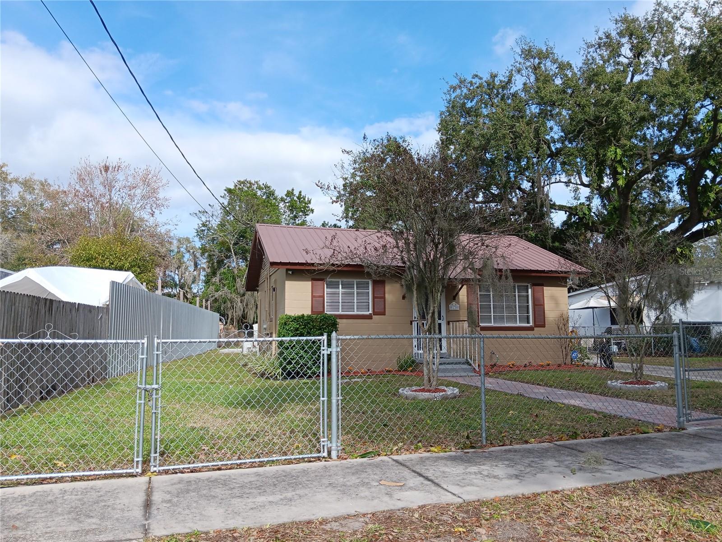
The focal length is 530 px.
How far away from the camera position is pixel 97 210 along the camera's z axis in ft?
101

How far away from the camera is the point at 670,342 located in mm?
16609

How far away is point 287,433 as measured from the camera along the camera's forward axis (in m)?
6.27

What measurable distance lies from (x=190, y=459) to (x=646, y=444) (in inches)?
195

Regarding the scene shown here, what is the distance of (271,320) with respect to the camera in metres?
17.4

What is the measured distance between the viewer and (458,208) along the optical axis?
9523mm

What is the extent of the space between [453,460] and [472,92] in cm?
1903

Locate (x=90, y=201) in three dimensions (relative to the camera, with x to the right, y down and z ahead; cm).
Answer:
(-1575, -404, 3088)

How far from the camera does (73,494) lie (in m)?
4.22

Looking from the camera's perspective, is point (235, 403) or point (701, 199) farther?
point (701, 199)

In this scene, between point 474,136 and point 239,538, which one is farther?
point 474,136

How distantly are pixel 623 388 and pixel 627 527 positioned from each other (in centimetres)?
784

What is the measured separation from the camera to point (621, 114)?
17969mm

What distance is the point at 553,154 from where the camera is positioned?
20.3 metres

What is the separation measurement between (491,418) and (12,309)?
6.98 meters

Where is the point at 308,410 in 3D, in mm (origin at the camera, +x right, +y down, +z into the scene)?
(-757, 2028, 7688)

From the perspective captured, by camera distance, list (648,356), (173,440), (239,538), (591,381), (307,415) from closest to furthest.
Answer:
1. (239,538)
2. (173,440)
3. (307,415)
4. (591,381)
5. (648,356)

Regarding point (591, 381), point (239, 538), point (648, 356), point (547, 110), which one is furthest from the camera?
point (547, 110)

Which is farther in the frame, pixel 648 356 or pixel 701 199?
pixel 701 199

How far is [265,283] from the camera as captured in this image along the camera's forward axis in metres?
19.4

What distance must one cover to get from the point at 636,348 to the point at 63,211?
31280 millimetres

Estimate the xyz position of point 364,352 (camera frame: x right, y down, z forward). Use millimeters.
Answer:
(95, 2289, 14797)

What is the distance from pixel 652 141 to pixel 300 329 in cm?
1542
